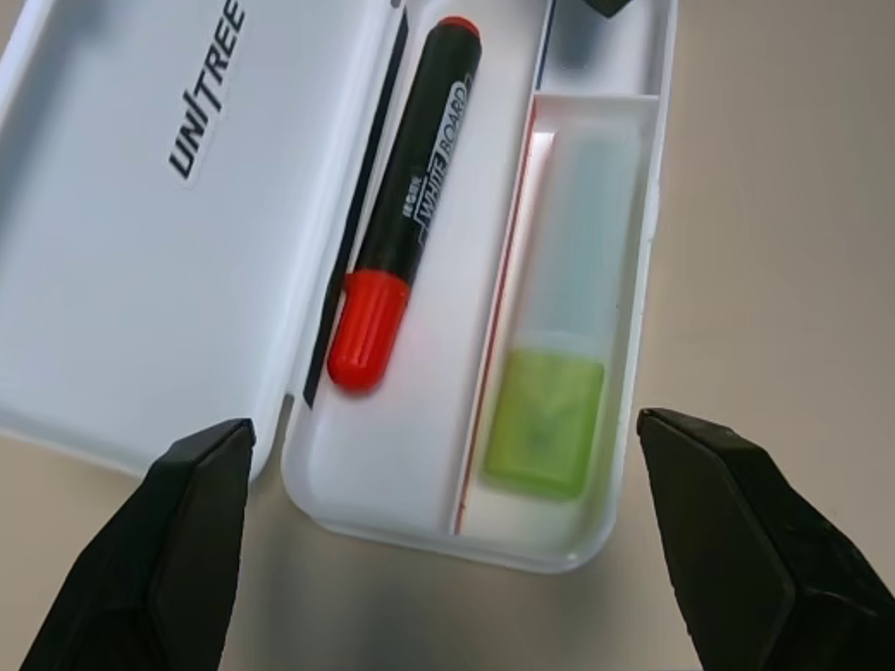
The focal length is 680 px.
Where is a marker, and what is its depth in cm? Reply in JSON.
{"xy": [382, 277], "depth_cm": 18.4}
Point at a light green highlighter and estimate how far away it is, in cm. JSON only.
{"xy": [561, 338], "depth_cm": 17.9}
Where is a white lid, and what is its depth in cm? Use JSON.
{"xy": [104, 307], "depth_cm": 14.4}
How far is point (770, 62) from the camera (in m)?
0.208
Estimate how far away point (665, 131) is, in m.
0.205
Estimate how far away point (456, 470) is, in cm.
17.8
